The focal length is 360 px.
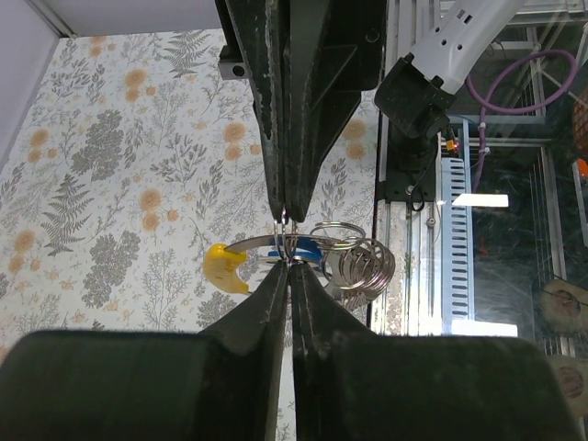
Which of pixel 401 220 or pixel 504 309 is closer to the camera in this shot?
pixel 504 309

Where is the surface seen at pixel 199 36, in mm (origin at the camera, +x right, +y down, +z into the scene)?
(-194, -381, 714)

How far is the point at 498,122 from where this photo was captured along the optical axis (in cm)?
53.6

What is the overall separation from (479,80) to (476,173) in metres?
0.171

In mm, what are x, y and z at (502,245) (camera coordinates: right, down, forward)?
(275, 27, 474)

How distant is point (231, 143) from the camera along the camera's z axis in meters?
0.608

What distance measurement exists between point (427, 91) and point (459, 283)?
246 mm

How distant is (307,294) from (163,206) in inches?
21.11

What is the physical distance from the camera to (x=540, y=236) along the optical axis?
0.470m

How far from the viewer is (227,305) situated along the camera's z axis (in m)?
0.512

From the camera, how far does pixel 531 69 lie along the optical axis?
559mm

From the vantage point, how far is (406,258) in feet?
1.612

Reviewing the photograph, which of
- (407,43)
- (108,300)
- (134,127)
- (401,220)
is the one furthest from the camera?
(134,127)

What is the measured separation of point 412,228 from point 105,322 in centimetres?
47.6

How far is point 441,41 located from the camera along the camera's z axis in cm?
39.0

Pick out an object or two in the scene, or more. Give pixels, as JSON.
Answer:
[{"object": "yellow key", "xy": [225, 267]}, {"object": "keyring", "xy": [360, 265]}, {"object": "blue key", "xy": [309, 250]}]

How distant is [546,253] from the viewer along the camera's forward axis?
0.461 metres

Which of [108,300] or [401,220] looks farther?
[108,300]
